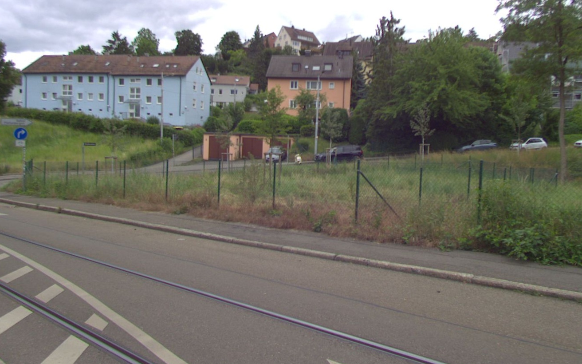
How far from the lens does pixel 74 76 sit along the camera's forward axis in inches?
2853

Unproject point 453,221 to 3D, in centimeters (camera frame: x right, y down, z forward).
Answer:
(302, 71, 829)

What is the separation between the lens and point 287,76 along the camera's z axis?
65.1 meters

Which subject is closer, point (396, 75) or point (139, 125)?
point (396, 75)

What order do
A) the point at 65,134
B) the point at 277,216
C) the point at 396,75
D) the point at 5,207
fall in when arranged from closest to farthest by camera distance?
1. the point at 277,216
2. the point at 5,207
3. the point at 396,75
4. the point at 65,134

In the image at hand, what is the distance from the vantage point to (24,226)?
1114cm

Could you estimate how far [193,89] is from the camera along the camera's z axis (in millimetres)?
70789

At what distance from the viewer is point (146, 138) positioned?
56.4 metres

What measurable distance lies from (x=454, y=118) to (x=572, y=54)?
12.0 metres

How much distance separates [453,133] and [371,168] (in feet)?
69.1

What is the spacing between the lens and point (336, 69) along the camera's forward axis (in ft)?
215

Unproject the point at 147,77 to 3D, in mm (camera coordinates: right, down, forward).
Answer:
(-22734, -16129, 69315)

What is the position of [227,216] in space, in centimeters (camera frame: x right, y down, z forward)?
(-163, 85, 1140)

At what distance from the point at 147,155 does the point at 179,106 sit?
23.8 metres

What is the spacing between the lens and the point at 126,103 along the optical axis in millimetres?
69791

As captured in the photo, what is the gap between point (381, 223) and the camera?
30.0 ft

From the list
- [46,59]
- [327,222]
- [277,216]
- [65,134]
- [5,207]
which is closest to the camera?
[327,222]

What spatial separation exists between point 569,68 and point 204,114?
57.4 m

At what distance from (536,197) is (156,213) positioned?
32.6ft

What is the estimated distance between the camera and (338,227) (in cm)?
922

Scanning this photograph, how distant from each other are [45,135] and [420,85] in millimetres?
44554

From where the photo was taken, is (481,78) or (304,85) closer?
(481,78)

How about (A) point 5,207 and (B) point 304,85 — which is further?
(B) point 304,85
